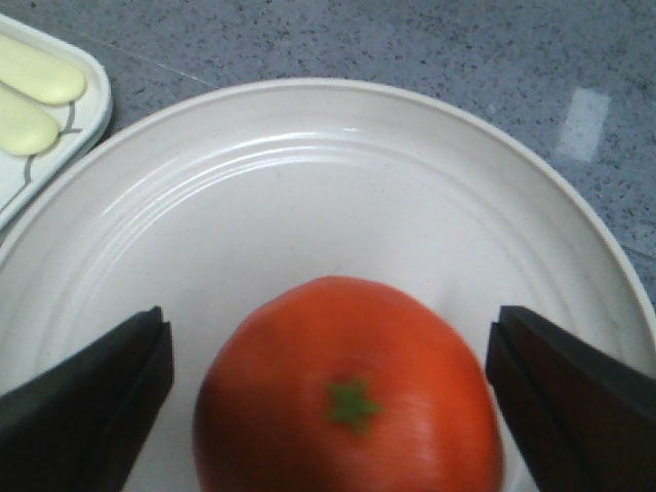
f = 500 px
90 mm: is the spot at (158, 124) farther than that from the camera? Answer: Yes
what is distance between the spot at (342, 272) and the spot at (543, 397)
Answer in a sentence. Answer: It's about 94 mm.
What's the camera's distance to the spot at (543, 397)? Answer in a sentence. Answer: Its depth is about 88 mm.
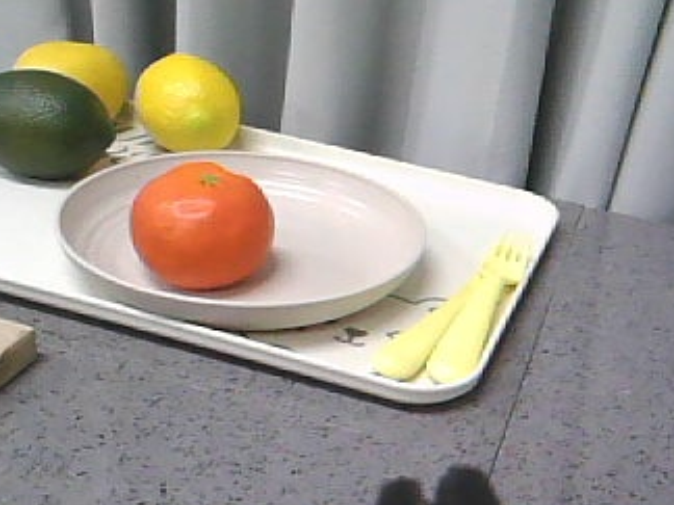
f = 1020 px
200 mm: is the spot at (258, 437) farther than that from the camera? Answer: Yes
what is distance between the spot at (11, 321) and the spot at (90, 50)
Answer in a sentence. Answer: It's about 255 mm.
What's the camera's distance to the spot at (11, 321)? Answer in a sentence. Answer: Its depth is about 515 mm.
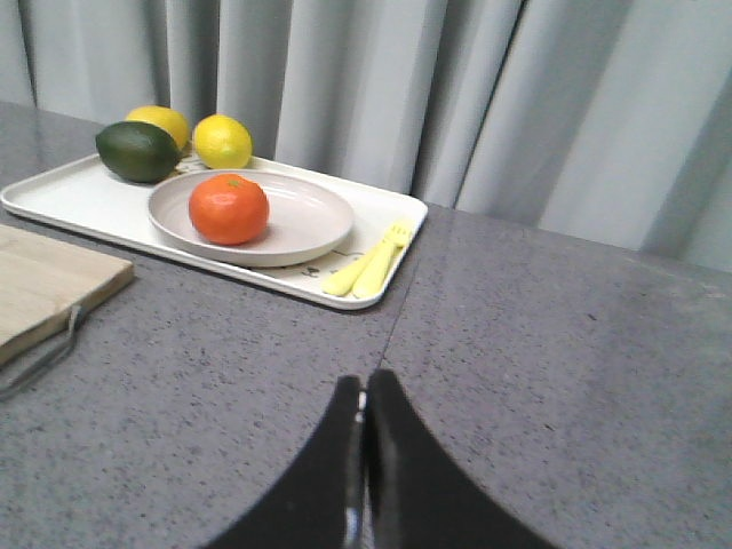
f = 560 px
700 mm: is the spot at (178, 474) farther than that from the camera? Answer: No
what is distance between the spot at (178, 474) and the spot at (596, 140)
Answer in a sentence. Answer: It's about 557 mm.
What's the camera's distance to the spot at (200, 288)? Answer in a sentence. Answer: Its depth is about 466 mm.
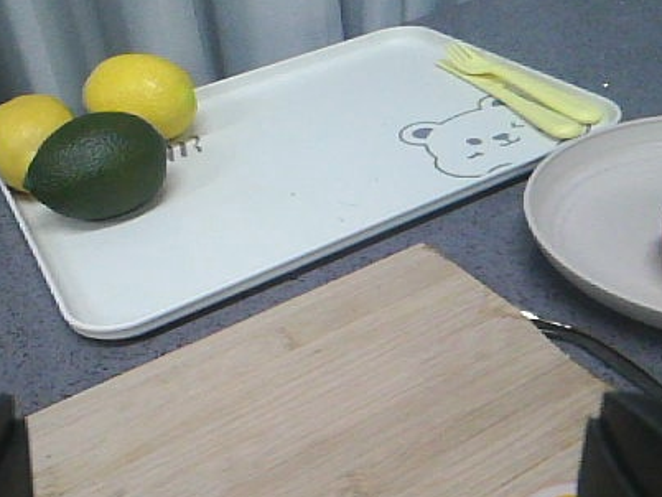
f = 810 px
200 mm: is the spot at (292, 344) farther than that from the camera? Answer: Yes
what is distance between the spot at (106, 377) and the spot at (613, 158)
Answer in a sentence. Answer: It's about 316 mm.
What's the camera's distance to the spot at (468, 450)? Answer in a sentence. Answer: Its depth is about 319 mm.
